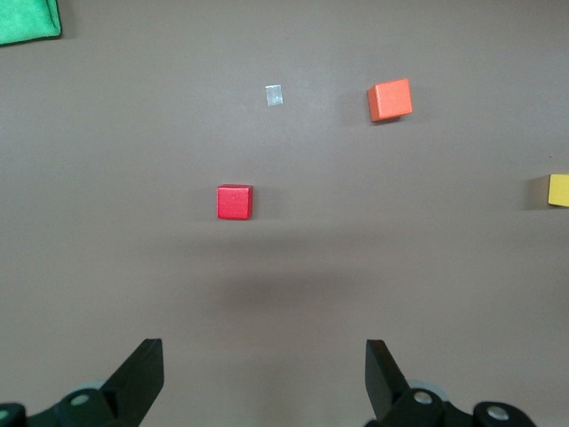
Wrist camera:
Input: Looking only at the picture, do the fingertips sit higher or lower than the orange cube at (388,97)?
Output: lower
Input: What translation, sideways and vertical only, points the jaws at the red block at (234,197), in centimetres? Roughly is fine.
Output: left 7, up 6
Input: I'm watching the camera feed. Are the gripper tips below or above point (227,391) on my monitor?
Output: above
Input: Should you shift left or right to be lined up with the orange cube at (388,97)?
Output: right
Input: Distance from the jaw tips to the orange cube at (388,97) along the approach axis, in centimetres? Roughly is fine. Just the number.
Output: 36
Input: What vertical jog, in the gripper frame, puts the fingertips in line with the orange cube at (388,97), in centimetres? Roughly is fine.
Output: up 21
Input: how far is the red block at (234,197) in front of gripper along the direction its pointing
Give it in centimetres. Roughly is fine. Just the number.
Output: 36
